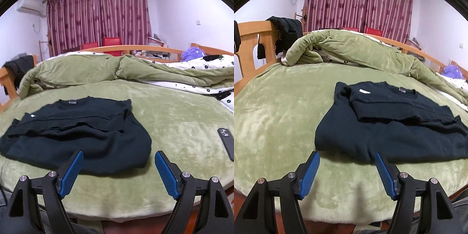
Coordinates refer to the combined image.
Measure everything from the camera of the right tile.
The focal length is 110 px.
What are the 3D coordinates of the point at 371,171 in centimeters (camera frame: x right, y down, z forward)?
(3.8, 9.5, 17.5)

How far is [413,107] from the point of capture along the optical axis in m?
0.27

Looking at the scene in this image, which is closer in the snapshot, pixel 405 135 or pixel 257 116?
pixel 405 135

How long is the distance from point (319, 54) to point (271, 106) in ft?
1.77

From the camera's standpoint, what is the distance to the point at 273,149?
17.2 centimetres

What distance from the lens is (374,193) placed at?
146mm

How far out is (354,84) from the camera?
1.376ft

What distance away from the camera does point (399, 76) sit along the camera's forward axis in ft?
2.18

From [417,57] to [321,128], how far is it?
2499 mm

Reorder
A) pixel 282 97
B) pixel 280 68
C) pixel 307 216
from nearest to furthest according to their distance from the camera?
pixel 307 216, pixel 282 97, pixel 280 68

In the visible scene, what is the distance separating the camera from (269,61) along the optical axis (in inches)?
22.46

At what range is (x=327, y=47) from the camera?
61.0cm

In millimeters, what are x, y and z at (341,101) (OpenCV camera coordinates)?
(-24, -39, 268)

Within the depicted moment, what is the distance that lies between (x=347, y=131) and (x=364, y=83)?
290 millimetres

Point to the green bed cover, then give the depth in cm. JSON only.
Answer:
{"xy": [268, 117], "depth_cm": 23.8}

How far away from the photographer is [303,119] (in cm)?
24.8

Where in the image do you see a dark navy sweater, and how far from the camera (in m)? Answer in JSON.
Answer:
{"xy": [394, 129], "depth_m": 0.216}

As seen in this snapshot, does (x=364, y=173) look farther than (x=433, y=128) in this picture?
No

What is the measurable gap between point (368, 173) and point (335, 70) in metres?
0.54
